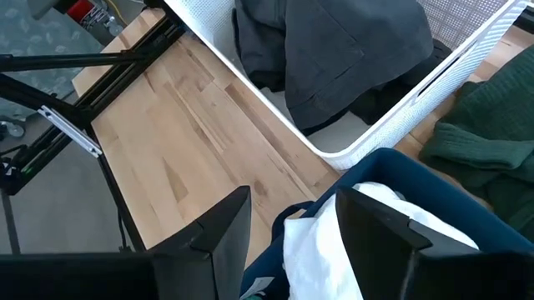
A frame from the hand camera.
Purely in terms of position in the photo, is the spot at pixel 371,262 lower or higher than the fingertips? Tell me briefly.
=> In the photo, the spot at pixel 371,262 appears lower than the fingertips.
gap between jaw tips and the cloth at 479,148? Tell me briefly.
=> Estimated at 324 mm.
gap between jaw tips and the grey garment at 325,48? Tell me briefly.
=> Estimated at 247 mm.
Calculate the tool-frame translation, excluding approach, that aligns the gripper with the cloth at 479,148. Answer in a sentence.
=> Move the gripper 241 mm right and 56 mm down.
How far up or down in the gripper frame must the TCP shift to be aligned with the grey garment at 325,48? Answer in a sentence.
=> You'd move 57 mm up.
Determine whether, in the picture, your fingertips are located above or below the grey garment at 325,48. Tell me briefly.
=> The fingertips appear below the grey garment at 325,48 in the picture.
